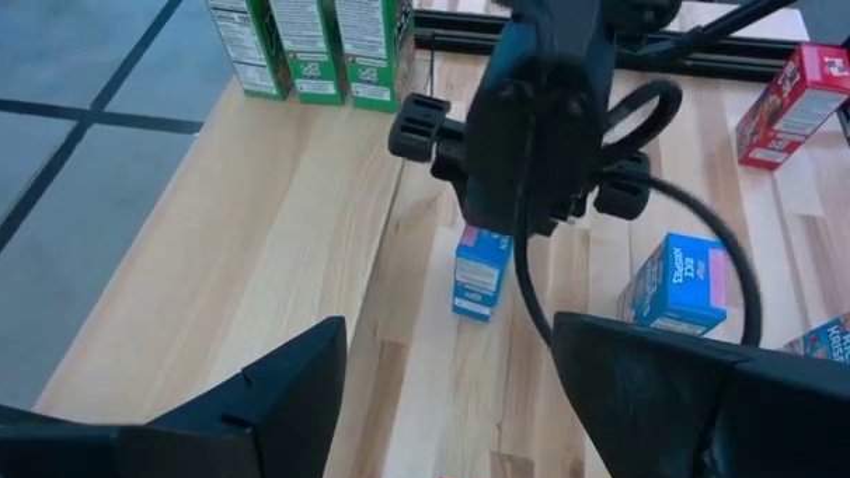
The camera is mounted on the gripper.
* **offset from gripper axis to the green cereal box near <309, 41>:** left: 9.1 cm, up: 9.5 cm
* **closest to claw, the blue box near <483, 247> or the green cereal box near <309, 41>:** the blue box
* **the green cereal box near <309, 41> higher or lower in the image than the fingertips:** higher
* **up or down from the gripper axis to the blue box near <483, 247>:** down
